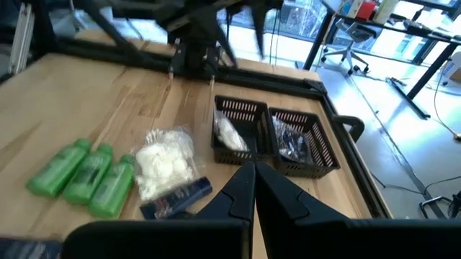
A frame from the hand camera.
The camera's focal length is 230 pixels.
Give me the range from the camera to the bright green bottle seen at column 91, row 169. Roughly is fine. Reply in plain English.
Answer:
The bright green bottle seen at column 91, row 169 is at a depth of 13 inches.
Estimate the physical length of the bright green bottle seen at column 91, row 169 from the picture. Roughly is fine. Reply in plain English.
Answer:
At its longest, the bright green bottle seen at column 91, row 169 measures roughly 4 inches.
